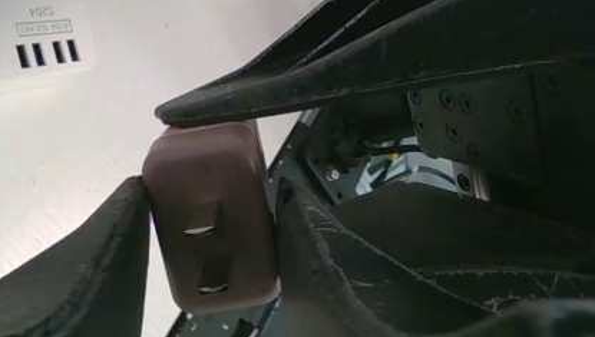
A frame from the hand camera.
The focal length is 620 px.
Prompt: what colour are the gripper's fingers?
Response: black or dark grey

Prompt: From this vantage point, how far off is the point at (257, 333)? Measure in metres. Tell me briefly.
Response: Maybe 0.448 m.

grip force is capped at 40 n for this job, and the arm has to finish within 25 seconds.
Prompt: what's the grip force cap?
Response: 40 n

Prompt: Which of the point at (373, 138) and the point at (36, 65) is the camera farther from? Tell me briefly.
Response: I think the point at (373, 138).

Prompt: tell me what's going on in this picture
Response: a gripper with dark, worn fingers is holding a small brownish block with two metal prongs, which looks like a plug. behind it is a pale surface with a row of usb sockets in the top left corner. some dark machine parts with screws and a cable show on the right.

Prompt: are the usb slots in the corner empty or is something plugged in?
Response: the usb slots are all empty.

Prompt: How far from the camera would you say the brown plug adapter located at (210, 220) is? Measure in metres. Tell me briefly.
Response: I'd say 0.138 m.

